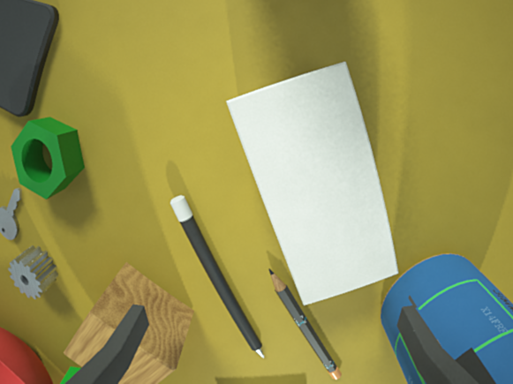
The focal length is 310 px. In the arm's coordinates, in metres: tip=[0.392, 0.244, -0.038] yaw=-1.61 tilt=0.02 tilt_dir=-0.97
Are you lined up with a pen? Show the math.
Pen: at (215, 272)
Spot straight below the gripper: (271, 253)
Gap right in the picture ≈ -0.032 m
Gap up in the picture ≈ -0.008 m
Picture right, in the arm's axes = (cos(yaw), sin(yaw)) = (cos(-1.61), sin(-1.61)) = (-0.039, -0.999)
Picture up, in the arm's axes = (-sin(yaw), cos(yaw)) = (0.999, -0.039)
Move = gap right × picture right + gap up × picture up = -0.032 × (-0.039, -0.999) + (-0.008) × (0.999, -0.039) = (-0.007, 0.032) m
Goal = tip + move = (0.392, 0.244) + (-0.007, 0.032) = (0.385, 0.276) m
Distance to move = √((-0.007)² + 0.032²) = 0.033 m
Lined up (within 0.02 m)? 0.033 ≥ 0.02, so no
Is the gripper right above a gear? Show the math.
Gear: at (34, 271)
Spot straight below the gripper: (271, 253)
Gap right in the picture ≈ -0.154 m
Gap up in the picture ≈ -0.014 m
Picture right, in the arm's axes = (cos(yaw), sin(yaw)) = (cos(-1.61), sin(-1.61)) = (-0.039, -0.999)
Picture up, in the arm's axes = (-sin(yaw), cos(yaw)) = (0.999, -0.039)
Move = gap right × picture right + gap up × picture up = -0.154 × (-0.039, -0.999) + (-0.014) × (0.999, -0.039) = (-0.008, 0.154) m
Goal = tip + move = (0.392, 0.244) + (-0.008, 0.154) = (0.384, 0.398) m
Distance to move = √((-0.008)² + 0.154²) = 0.154 m
Lined up (within 0.02 m)? 0.154 ≥ 0.02, so no
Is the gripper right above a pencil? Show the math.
Pencil: at (305, 325)
Spot straight below the gripper: (271, 253)
Gap right in the picture ≈ 0.021 m
Gap up in the picture ≈ -0.049 m
Picture right, in the arm's axes = (cos(yaw), sin(yaw)) = (cos(-1.61), sin(-1.61)) = (-0.039, -0.999)
Picture up, in the arm's axes = (-sin(yaw), cos(yaw)) = (0.999, -0.039)
Move = gap right × picture right + gap up × picture up = 0.021 × (-0.039, -0.999) + (-0.049) × (0.999, -0.039) = (-0.050, -0.019) m
Goal = tip + move = (0.392, 0.244) + (-0.050, -0.019) = (0.342, 0.225) m
Distance to move = √((-0.050)² + (-0.019)²) = 0.053 m
Lined up (within 0.02 m)? 0.053 ≥ 0.02, so no
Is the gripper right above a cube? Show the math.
Cube: at (157, 337)
Spot straight below the gripper: (271, 253)
Gap right in the picture ≈ -0.061 m
Gap up in the picture ≈ -0.033 m
Picture right, in the arm's axes = (cos(yaw), sin(yaw)) = (cos(-1.61), sin(-1.61)) = (-0.039, -0.999)
Picture up, in the arm's axes = (-sin(yaw), cos(yaw)) = (0.999, -0.039)
Move = gap right × picture right + gap up × picture up = -0.061 × (-0.039, -0.999) + (-0.033) × (0.999, -0.039) = (-0.031, 0.062) m
Goal = tip + move = (0.392, 0.244) + (-0.031, 0.062) = (0.361, 0.306) m
Distance to move = √((-0.031)² + 0.062²) = 0.069 m
Lined up (within 0.02 m)? 0.069 ≥ 0.02, so no
